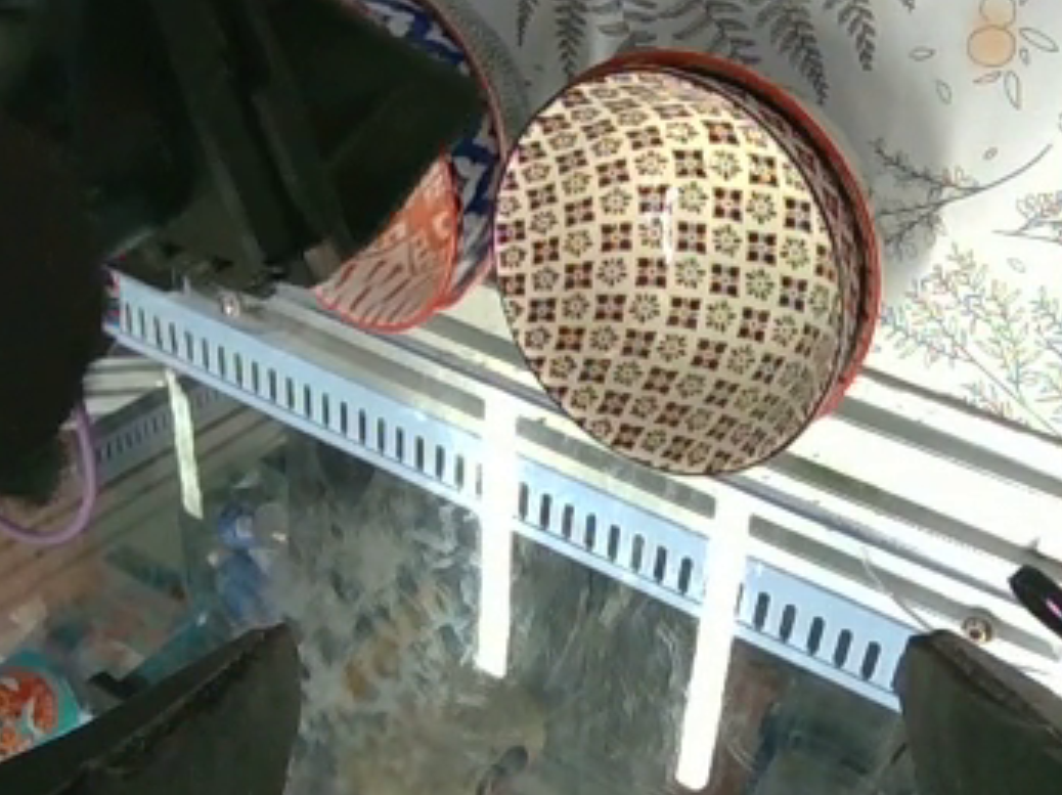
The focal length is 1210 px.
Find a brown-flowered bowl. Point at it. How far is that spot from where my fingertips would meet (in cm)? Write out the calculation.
Where the fingertips would meet: pixel (591, 573), depth: about 14.9 cm
Brown-flowered bowl: pixel (686, 293), depth: about 32.7 cm
Ahead = object depth - fingertip depth = 32.7 - 14.9 = 17.8 cm
Right of the fingertips: about 2.5 cm
Down from the fingertips: about -5.4 cm
Distance = sqrt(ahead^2 + right^2 + down^2) = sqrt(17.8^2 + 2.5^2 + (-5.4)^2) = 18.8 cm
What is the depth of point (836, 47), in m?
0.35
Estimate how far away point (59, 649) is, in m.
0.81
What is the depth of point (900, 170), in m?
0.36
